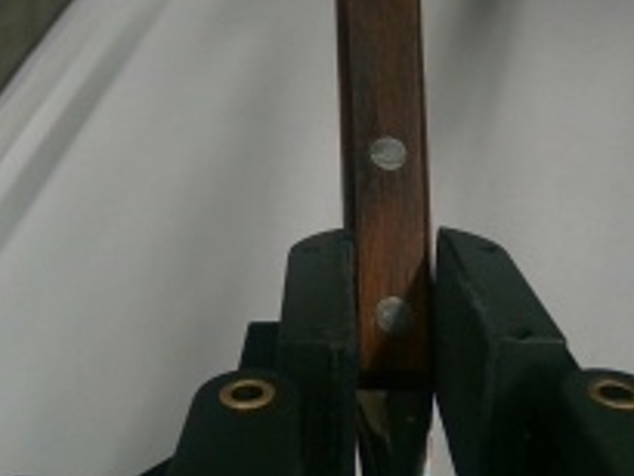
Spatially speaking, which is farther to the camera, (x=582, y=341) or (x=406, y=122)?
(x=582, y=341)

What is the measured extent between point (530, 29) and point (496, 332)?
207 mm

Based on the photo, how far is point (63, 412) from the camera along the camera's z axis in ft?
0.561

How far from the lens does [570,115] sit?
0.753 feet

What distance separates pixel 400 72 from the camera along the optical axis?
3.85 inches

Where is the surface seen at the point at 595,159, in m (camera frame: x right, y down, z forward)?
(0.092, -0.026, 0.220)

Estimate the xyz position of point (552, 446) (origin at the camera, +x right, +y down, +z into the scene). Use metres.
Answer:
(0.026, 0.023, 0.072)

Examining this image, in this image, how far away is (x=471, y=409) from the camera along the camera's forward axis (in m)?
0.077

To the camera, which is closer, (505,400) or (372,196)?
(505,400)

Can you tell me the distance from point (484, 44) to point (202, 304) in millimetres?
142

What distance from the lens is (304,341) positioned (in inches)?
2.93

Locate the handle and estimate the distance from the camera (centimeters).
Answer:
(385, 137), 9.6 centimeters

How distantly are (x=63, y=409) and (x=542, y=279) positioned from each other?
0.137m

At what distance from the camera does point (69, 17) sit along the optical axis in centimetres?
24.4

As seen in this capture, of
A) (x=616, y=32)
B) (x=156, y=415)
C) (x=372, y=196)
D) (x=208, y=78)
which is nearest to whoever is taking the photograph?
(x=372, y=196)

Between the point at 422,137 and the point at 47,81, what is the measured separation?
0.568ft

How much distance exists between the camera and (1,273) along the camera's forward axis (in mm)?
190

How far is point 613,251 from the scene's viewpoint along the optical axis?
7.95 inches
